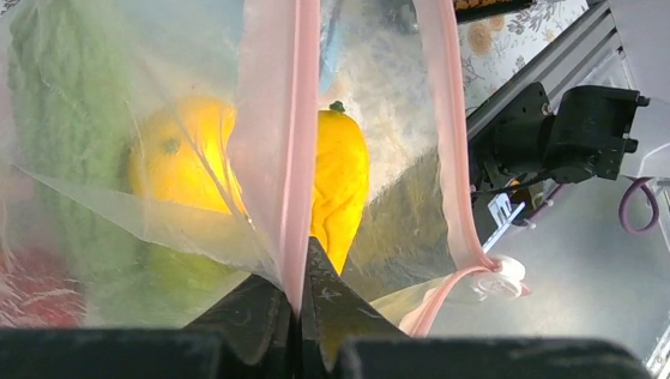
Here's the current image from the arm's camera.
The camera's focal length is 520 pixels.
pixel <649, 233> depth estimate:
33 in.
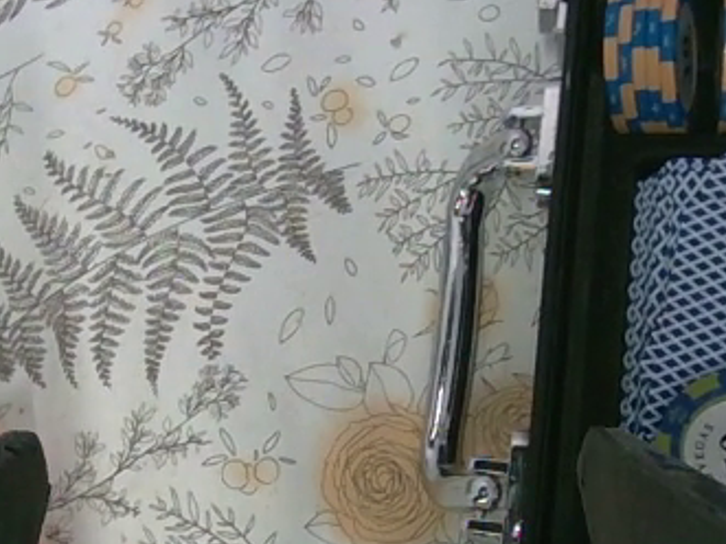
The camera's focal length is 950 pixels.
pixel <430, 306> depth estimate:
11 in.
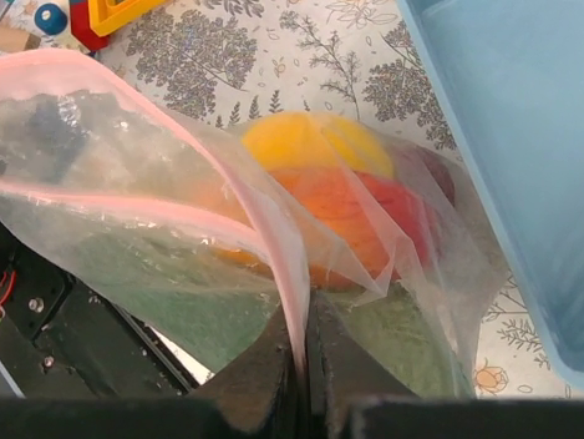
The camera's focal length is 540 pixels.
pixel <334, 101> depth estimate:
17 in.
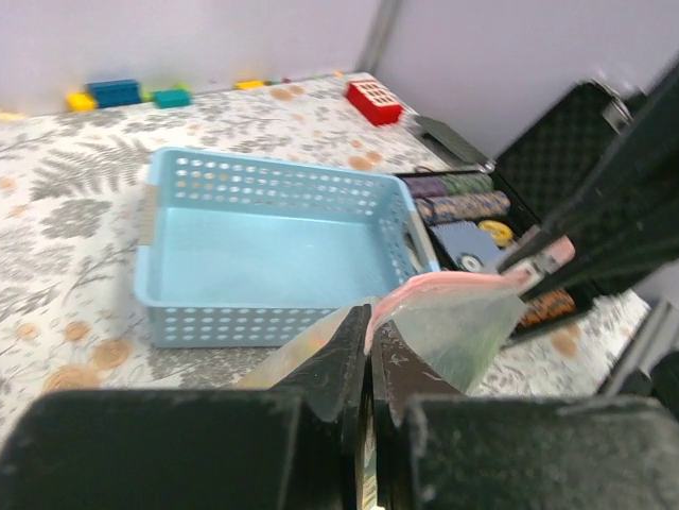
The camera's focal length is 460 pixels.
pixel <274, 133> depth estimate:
29 in.
